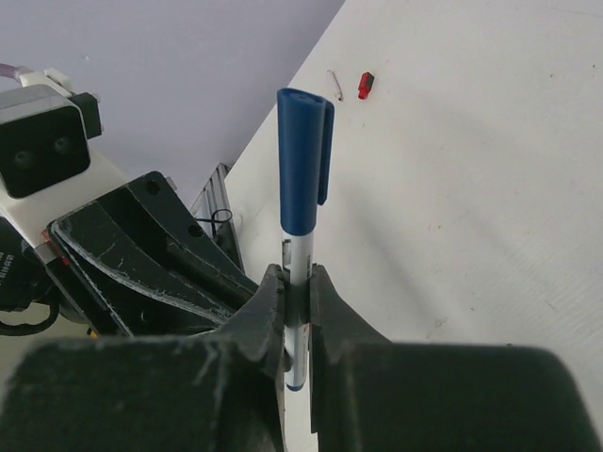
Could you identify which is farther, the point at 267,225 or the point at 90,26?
the point at 90,26

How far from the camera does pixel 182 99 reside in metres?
0.733

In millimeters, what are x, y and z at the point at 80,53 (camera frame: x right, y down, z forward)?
(-392, -310, 640)

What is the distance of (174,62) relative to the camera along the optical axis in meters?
0.690

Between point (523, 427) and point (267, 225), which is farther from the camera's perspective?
point (267, 225)

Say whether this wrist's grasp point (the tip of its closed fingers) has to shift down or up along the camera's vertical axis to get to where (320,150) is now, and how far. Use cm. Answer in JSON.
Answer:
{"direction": "up", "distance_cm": 3.8}

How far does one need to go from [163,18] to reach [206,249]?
24.78 inches

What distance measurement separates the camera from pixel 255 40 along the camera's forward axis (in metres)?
0.705

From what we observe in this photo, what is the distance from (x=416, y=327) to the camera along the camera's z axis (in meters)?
0.296

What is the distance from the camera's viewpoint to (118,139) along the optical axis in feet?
2.448

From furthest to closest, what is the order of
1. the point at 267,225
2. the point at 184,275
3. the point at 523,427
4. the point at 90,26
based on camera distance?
the point at 90,26 → the point at 267,225 → the point at 184,275 → the point at 523,427

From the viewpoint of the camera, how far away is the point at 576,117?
258mm

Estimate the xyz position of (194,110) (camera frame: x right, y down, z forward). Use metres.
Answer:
(-0.224, -0.244, 0.754)

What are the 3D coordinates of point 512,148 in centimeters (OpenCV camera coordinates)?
(16.5, -6.4, 28.7)

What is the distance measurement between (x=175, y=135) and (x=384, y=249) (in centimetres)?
58.8

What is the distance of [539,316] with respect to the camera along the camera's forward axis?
23.1 centimetres

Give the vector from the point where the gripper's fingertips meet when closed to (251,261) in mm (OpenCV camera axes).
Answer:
(-77, 32, 404)

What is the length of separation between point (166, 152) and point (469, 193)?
666mm

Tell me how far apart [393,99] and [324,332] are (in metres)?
0.400

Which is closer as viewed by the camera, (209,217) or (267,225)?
(267,225)

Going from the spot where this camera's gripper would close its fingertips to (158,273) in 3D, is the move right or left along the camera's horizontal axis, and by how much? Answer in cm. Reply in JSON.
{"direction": "left", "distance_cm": 6.5}

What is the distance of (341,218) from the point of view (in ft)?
1.381

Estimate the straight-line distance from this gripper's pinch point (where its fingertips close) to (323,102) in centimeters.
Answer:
7.9

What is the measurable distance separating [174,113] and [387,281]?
23.79 inches

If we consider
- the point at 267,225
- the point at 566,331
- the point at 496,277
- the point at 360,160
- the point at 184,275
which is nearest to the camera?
the point at 184,275

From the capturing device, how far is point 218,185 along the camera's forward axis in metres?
0.789

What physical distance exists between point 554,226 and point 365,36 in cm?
41.0
